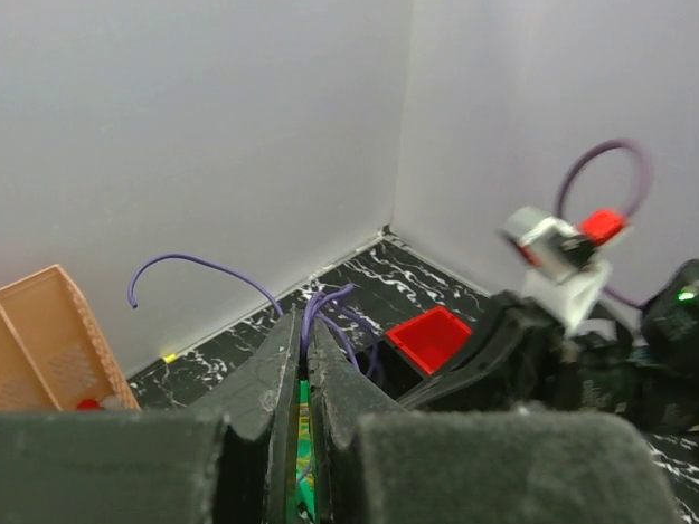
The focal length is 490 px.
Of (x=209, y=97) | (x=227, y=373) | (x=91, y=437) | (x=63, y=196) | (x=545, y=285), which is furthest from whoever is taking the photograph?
(x=227, y=373)

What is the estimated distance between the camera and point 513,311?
12.22 inches

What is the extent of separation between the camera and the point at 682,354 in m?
0.290

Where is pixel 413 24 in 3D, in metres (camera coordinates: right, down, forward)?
(0.116, -0.441, 0.908)

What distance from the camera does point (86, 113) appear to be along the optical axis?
23.08 inches

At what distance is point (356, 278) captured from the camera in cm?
101.4

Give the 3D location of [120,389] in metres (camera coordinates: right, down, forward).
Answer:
(-0.316, 0.176, 0.637)

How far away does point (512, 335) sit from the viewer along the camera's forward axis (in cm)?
29.9

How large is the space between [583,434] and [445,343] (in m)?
0.827

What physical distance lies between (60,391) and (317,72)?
65.0cm

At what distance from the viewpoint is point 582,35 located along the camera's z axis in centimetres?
70.4

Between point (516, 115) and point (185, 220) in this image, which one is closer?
point (185, 220)

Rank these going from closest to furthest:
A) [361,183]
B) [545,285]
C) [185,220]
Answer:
[545,285] → [185,220] → [361,183]

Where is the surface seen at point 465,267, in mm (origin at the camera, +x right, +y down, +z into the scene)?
(244, 12, 1051)

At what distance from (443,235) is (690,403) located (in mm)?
765

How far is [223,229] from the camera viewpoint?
2.683ft

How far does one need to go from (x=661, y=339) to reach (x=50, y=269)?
632mm

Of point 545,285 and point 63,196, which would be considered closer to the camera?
point 545,285

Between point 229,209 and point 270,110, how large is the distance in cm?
17.7

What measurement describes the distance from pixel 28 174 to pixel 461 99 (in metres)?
0.705

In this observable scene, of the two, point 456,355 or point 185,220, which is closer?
point 456,355

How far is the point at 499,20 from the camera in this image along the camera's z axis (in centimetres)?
78.1

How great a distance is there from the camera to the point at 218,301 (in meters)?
0.876
